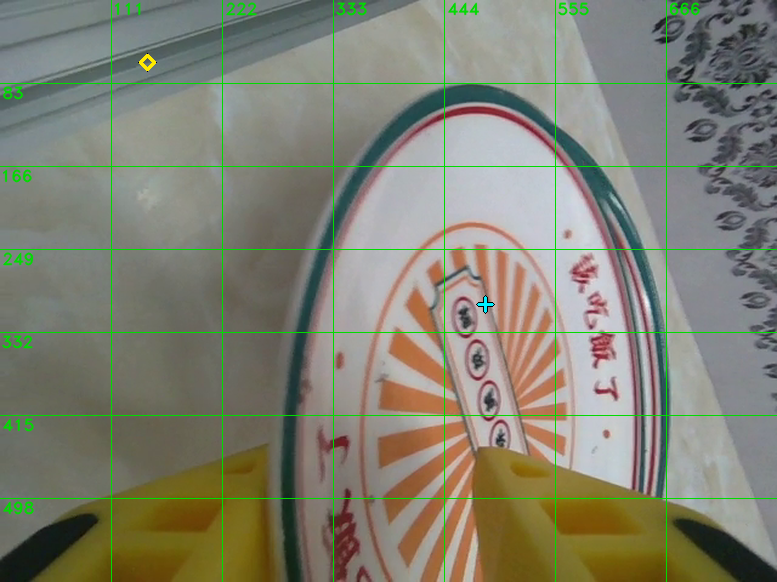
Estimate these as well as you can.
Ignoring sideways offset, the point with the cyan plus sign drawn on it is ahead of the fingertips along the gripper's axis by 2.5 inches.
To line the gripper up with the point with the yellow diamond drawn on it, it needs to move 2.5 inches left.
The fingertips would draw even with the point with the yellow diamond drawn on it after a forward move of 2.9 inches.
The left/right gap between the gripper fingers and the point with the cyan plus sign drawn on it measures 1.2 inches right.
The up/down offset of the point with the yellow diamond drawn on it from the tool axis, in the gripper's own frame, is 2.9 inches up.
